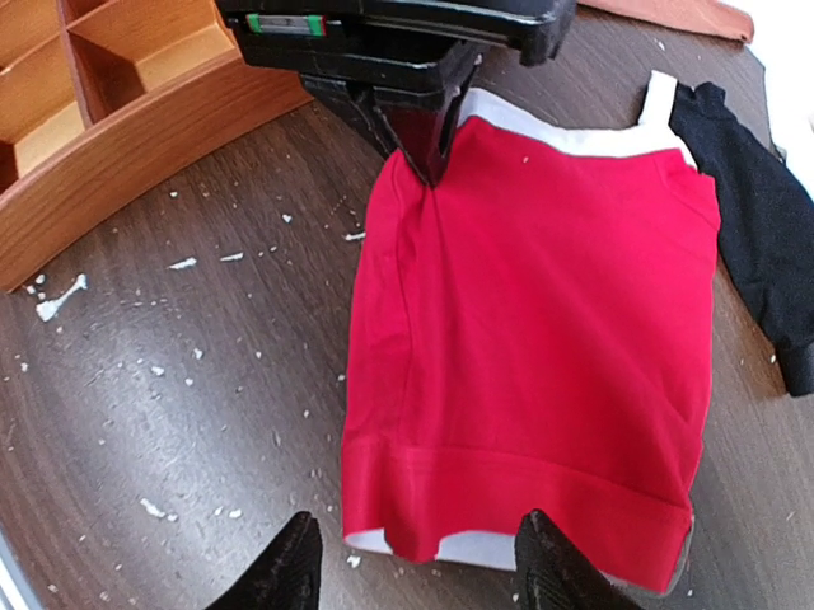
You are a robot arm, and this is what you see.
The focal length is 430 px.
Suppose two copies of the black garment @ (767, 209) slid sideways at the same speed in opposite directions. Which way, left or right, is the one that exits the photo first going? Answer in JSON. -> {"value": "right"}
With col = int(2 * x / width), which index would the black garment @ (767, 209) get, column 1 or column 0? Answer in JSON. -> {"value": "column 1"}
